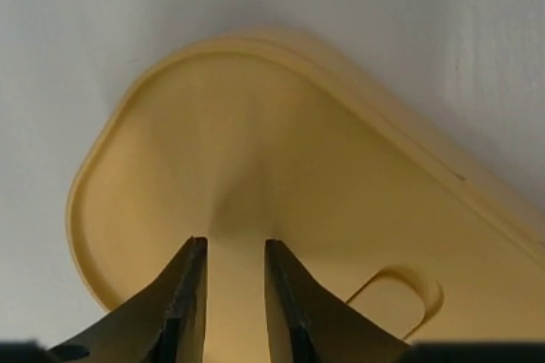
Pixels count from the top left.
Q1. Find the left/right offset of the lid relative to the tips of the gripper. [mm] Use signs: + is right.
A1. +6

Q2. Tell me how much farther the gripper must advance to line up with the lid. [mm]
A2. 17

